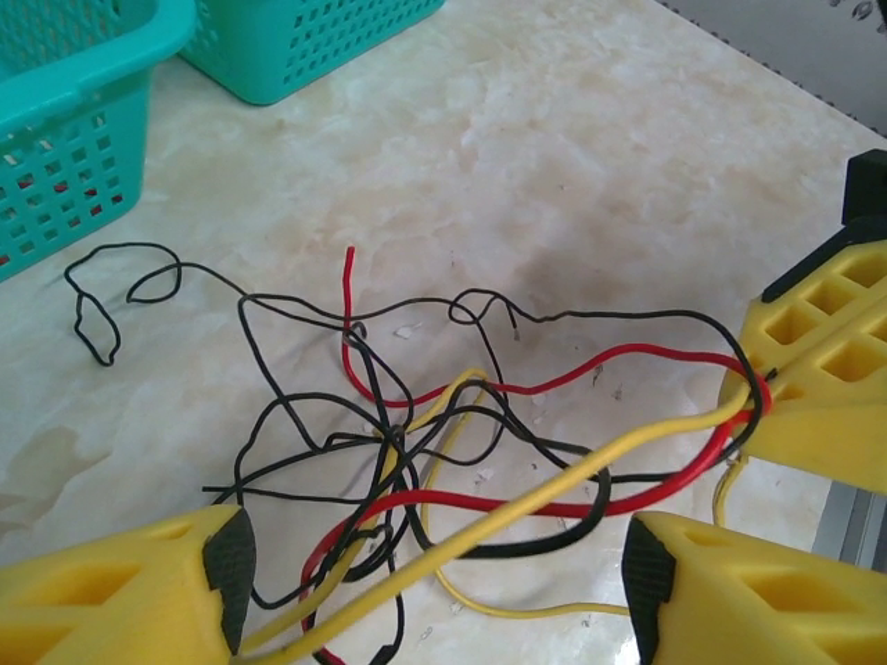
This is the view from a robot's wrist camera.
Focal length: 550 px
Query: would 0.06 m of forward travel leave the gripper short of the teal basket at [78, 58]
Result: yes
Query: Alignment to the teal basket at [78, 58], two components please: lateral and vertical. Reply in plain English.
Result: That's 0.115 m to the left and 0.076 m up.
